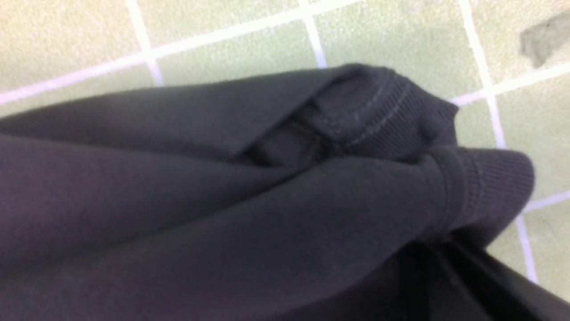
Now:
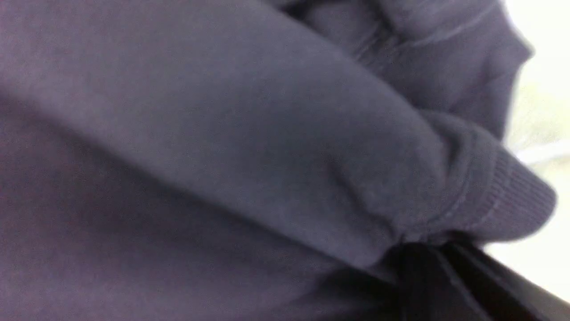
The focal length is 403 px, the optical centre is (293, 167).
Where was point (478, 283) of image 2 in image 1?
on the gripper
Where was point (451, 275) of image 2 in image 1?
on the gripper
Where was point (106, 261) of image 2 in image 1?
out of view
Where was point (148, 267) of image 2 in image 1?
out of view
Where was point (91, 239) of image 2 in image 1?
out of view
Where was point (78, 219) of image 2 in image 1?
out of view
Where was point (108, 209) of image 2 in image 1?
out of view
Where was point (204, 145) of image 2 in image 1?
out of view
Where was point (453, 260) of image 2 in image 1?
on the gripper
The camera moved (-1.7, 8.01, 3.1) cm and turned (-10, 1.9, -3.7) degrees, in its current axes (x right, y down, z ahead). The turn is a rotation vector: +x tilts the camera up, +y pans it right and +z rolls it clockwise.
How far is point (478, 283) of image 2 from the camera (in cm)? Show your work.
In image 1: it moves with the camera, so can't triangulate
Depth ≈ 9.0 cm
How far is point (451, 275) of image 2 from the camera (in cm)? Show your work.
In image 1: it moves with the camera, so can't triangulate
Depth ≈ 9.2 cm
